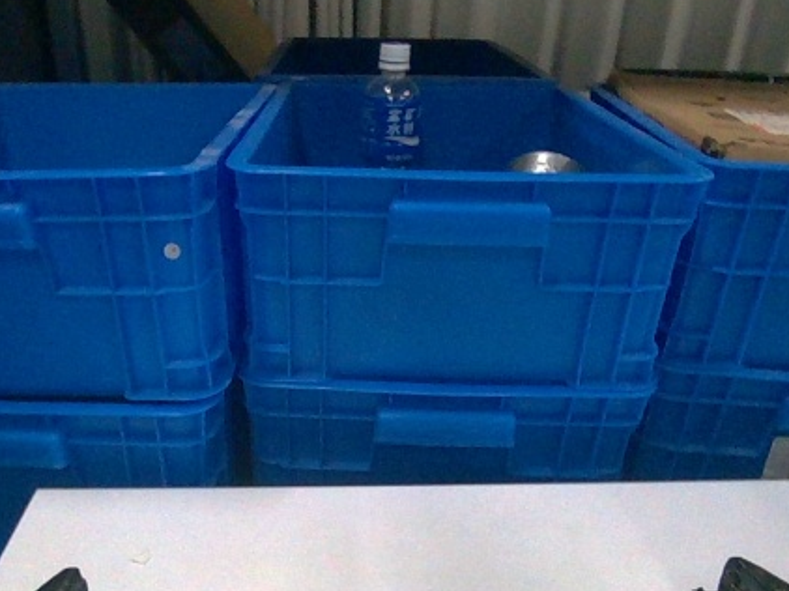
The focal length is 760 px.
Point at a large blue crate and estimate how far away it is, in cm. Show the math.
Location: (457, 268)
Edge pixels: (246, 226), (681, 236)
Apparent size = √((681 - 246)² + (236 - 226)²) = 435 px
Actual size ≈ 29.2 cm
Depth = focal length · actual size / apparent size = 760 · 29.2 / 435 = 51.0 cm
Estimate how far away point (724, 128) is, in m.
0.659
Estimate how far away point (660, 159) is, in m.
0.545
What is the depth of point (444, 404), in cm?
56.6
